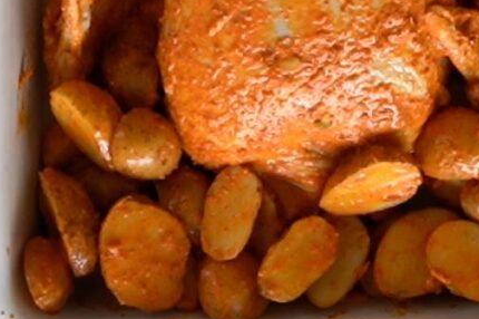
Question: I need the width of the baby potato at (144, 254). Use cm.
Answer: 3.4 cm

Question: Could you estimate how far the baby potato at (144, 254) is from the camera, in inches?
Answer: 28.5 in

